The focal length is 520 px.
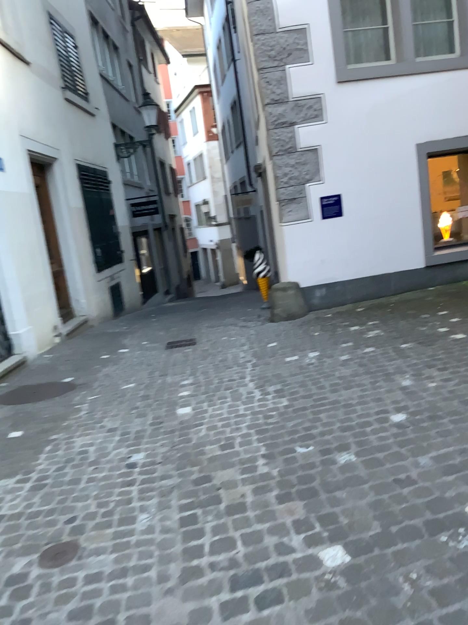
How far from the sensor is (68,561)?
2.10 metres

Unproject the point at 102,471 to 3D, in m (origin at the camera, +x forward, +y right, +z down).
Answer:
(2.90, -0.73, 0.92)

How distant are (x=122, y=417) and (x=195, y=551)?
1.87 meters

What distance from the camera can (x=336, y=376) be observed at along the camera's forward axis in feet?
12.7

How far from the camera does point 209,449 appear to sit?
9.77ft

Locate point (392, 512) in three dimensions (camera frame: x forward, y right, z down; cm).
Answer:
(204, 63, 81)

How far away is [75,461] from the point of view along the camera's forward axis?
3.09 m

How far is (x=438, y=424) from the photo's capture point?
2.68 metres

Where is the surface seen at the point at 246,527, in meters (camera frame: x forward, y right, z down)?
(2.14, 0.05, 0.91)

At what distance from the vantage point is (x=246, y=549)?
200 cm

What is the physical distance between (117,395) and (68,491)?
1.67m

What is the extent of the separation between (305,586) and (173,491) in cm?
98

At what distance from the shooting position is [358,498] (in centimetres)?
219

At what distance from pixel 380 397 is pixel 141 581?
188 centimetres

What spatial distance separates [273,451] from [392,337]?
2257 millimetres

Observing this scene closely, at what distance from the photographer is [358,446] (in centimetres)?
265

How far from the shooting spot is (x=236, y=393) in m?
3.93
